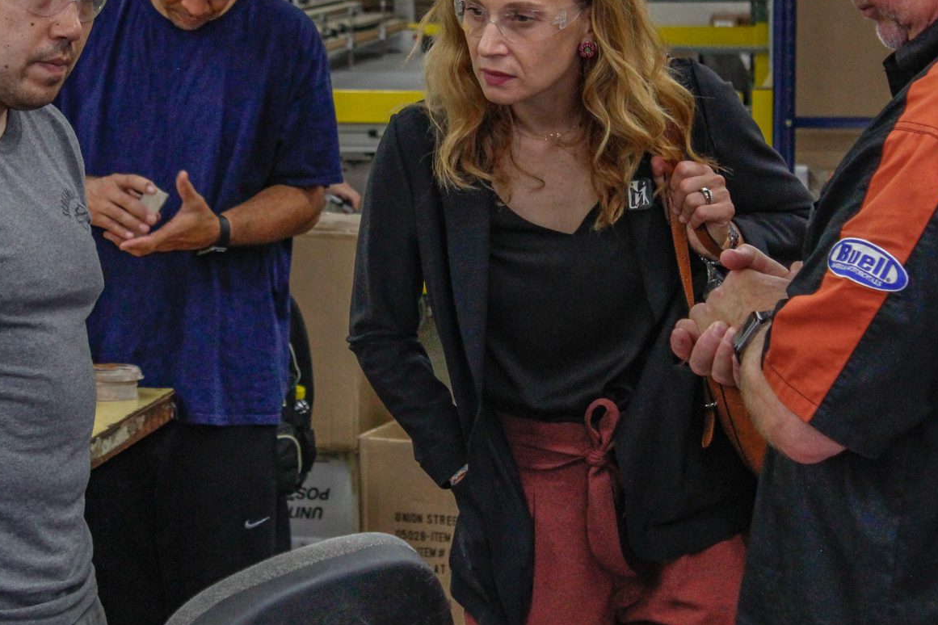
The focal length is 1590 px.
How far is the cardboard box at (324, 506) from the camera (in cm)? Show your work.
Edges: (323, 453), (323, 539)
Physical span ≈ 24.3 cm
Span in pixels = 539 - 453 = 86 px
Distance = focal length * physical span / span in pixels = 1590 * 24.3 / 86 = 449.3 cm
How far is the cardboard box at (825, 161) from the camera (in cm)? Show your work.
Edges: (819, 128), (819, 193)
Physical span ≈ 23.1 cm
Span in pixels = 193 - 128 = 65 px
Distance = focal length * physical span / span in pixels = 1590 * 23.1 / 65 = 565.1 cm
